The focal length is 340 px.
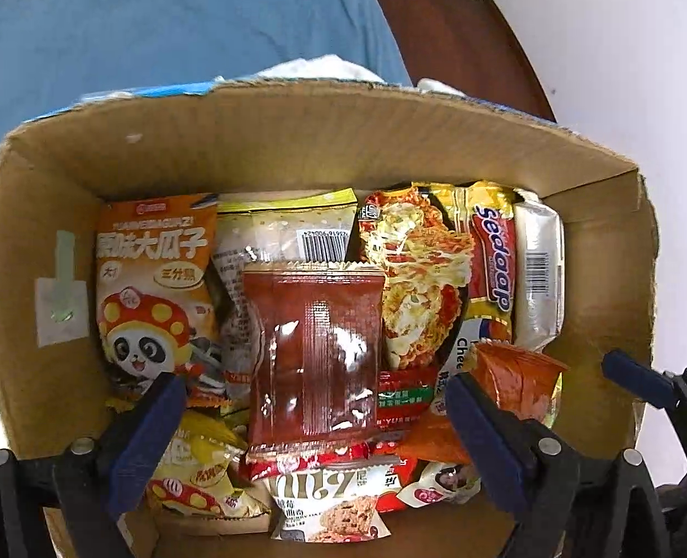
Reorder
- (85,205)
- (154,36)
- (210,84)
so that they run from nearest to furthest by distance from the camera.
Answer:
(210,84), (85,205), (154,36)

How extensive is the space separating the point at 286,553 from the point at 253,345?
0.16 meters

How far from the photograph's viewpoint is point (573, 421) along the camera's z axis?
20.8 centimetres

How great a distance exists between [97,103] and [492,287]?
0.684 ft

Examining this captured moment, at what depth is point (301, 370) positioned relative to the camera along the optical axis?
152mm

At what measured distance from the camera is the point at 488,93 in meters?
1.28

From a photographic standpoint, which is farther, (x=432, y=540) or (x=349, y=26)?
(x=349, y=26)

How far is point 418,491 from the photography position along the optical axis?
0.635 feet

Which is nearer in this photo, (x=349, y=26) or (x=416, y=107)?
(x=416, y=107)

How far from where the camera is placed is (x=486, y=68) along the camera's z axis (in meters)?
1.30

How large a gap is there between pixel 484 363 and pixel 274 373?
9.9 centimetres

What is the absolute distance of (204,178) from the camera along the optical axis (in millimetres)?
153

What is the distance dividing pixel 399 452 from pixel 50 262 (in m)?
0.20

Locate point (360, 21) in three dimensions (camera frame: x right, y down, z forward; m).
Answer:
(0.053, -0.626, 0.658)

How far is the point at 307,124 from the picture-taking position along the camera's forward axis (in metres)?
0.12

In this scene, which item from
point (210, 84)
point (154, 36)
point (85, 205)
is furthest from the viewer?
point (154, 36)

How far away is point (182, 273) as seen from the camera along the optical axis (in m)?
0.15

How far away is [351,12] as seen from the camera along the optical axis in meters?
0.65

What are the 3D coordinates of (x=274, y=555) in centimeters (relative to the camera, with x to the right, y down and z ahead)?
(-4.3, 18.5, 16.9)

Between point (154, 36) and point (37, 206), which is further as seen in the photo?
point (154, 36)

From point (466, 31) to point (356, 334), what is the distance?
1796 mm

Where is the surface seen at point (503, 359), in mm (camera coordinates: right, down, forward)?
(79, 39, 151)

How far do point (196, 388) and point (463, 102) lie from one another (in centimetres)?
17.5
